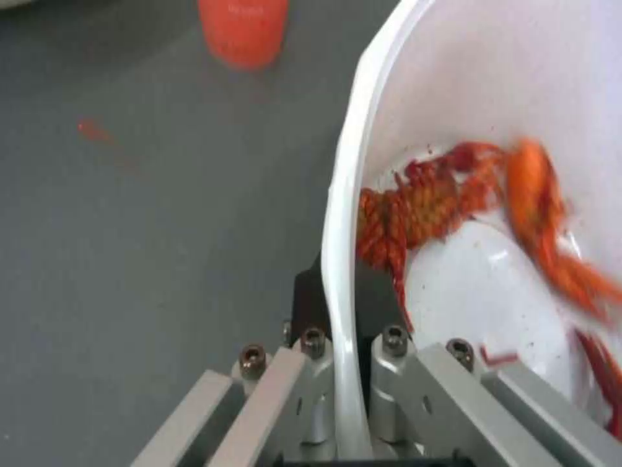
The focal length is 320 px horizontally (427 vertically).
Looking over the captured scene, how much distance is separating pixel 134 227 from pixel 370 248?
122 mm

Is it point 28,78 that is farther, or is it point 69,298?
point 28,78

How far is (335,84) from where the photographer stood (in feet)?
0.69

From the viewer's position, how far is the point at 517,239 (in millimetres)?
186

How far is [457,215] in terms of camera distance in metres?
0.18

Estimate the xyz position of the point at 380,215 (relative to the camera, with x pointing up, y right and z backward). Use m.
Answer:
(0.008, 0.037, -0.170)

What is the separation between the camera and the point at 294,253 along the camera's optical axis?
17.0 cm

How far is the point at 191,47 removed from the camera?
19.8 centimetres

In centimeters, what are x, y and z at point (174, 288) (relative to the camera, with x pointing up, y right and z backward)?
(-2.0, -6.8, -15.3)

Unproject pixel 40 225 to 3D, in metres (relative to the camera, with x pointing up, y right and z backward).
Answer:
(0.004, -0.132, -0.150)

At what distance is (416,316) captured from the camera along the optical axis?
0.17m

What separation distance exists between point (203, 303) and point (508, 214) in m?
0.18

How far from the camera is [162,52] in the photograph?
19.3 centimetres

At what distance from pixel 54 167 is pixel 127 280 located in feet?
0.20

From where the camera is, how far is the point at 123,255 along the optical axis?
154 millimetres

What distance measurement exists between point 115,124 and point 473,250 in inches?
8.29

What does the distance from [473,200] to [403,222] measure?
0.05 m

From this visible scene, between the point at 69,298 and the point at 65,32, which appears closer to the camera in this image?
the point at 69,298

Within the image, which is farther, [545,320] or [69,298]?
[545,320]

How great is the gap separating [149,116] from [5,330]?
0.332 ft

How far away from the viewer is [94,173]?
0.16 meters
